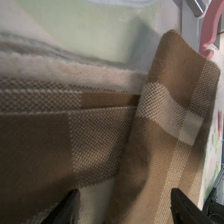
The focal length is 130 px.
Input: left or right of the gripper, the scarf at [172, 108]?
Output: right
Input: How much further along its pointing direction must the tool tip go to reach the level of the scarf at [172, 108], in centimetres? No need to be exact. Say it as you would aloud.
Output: five centimetres
